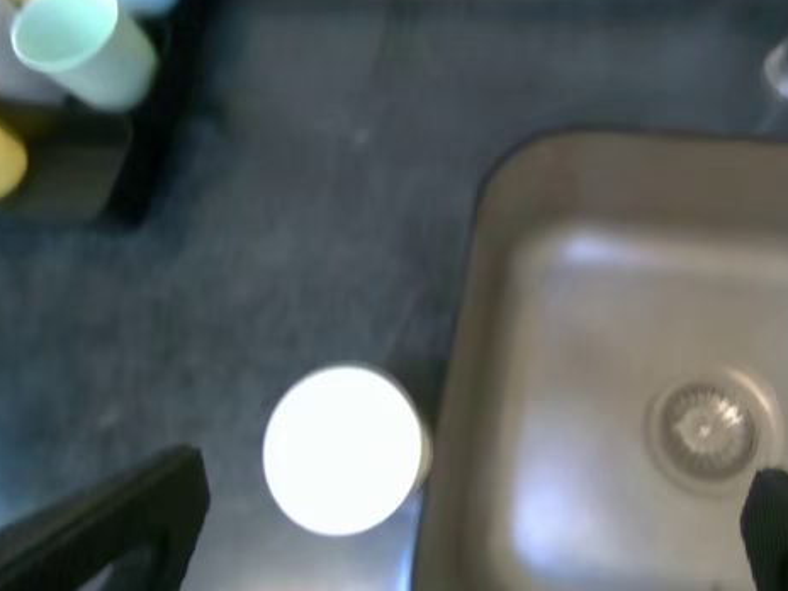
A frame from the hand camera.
- How wide is the white cup where the fingers would close on it? [cm] Leave out the unit.
= 7.4
- Given the sink and the white cup, return the one farther from the camera.
= sink
